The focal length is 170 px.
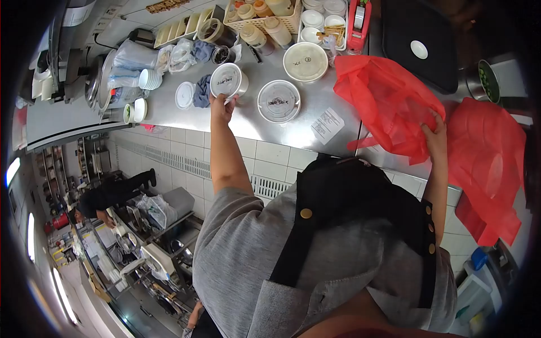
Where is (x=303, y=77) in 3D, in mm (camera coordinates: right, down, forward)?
(87, -271, 459)

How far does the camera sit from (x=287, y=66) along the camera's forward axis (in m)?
0.46

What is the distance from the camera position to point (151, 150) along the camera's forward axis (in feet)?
6.91

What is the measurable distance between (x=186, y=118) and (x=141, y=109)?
0.43 metres

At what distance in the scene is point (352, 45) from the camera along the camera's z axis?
1.315 ft

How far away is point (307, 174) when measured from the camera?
28.3 centimetres

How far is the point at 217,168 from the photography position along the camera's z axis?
41.1 cm

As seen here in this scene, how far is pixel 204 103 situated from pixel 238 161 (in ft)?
1.23

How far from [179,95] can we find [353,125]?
77.3 centimetres

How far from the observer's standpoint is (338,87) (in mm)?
436

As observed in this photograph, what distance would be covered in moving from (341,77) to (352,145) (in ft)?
0.77

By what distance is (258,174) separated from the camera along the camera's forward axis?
1.58 meters

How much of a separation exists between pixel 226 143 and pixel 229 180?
0.12 meters

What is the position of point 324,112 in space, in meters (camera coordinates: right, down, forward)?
(0.166, -0.189, 0.537)

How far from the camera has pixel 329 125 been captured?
0.54m

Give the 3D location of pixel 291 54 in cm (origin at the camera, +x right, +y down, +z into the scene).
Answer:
(5.4, -35.4, 44.9)

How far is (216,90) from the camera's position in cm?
55.4

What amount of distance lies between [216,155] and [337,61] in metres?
0.43
